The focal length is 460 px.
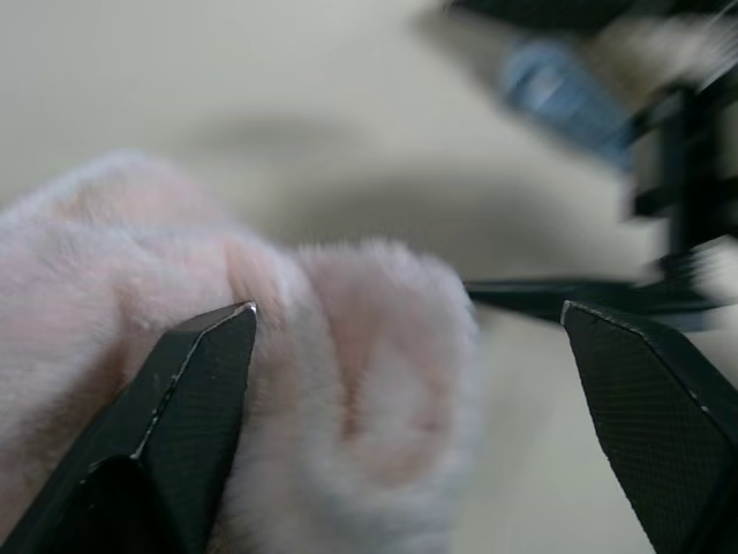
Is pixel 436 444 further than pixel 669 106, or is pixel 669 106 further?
pixel 669 106

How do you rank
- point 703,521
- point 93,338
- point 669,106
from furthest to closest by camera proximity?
point 669,106 > point 93,338 > point 703,521

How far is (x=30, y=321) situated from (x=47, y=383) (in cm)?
1.1

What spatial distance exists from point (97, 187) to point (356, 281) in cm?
6.8

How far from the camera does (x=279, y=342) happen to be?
0.094 m

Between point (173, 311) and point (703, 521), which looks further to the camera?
point (173, 311)

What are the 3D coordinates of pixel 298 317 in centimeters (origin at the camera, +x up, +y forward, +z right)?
(-0.8, 9.8, -1.5)

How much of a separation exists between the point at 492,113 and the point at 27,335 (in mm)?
311

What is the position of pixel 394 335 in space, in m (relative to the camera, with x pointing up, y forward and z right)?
(-0.012, 0.095, 0.005)

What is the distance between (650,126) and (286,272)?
0.477 ft

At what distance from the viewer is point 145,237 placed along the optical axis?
0.320ft

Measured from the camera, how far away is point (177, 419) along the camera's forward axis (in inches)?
2.46

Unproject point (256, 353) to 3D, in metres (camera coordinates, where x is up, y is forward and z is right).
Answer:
(-0.015, 0.093, -0.023)

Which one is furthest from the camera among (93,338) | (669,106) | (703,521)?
(669,106)

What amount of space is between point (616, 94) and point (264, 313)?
0.935ft

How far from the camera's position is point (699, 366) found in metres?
0.065

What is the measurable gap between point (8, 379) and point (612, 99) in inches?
12.92

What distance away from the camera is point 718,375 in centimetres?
6.4

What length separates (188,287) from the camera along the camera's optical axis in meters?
0.093

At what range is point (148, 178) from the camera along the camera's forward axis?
12.2 cm

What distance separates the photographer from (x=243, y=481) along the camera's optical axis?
77mm

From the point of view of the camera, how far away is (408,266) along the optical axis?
0.106m
